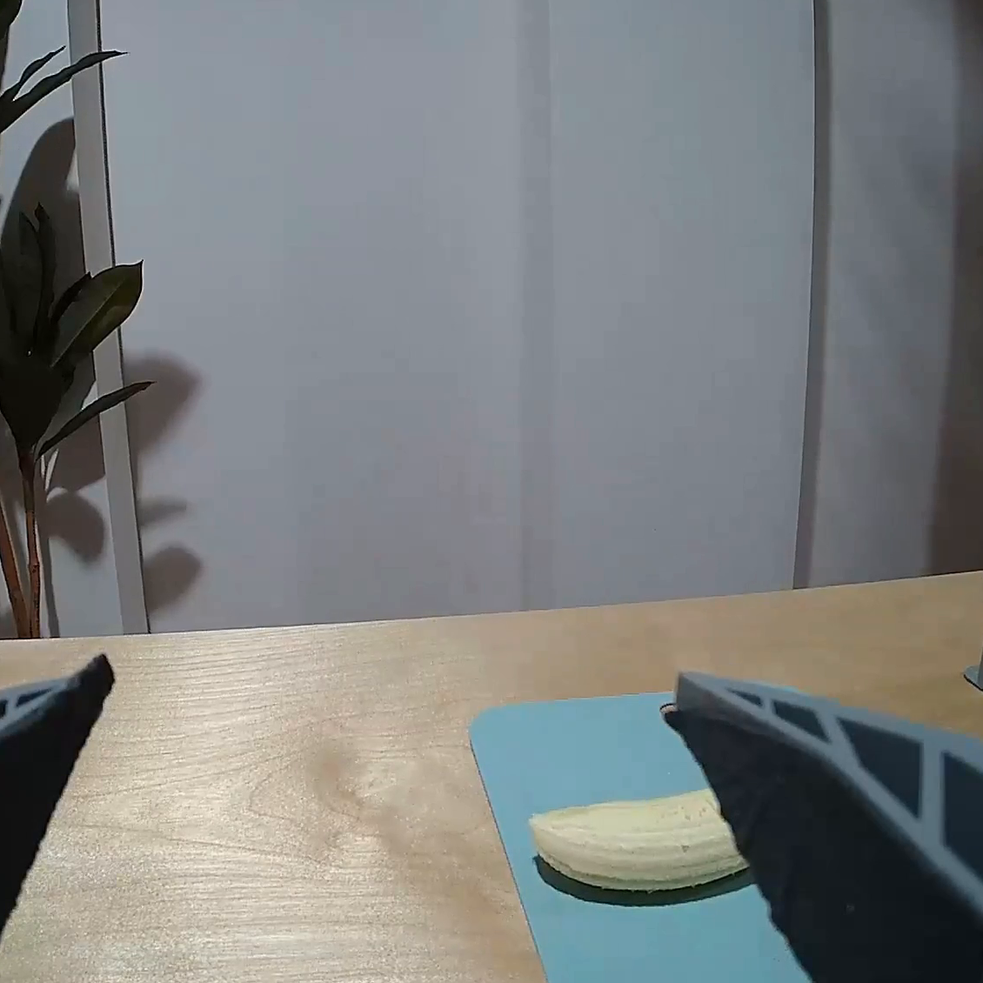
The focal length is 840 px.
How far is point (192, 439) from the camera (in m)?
1.676
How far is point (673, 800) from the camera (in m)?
0.326
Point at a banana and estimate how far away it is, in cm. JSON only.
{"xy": [651, 842], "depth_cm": 31.0}
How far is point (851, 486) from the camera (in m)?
1.814
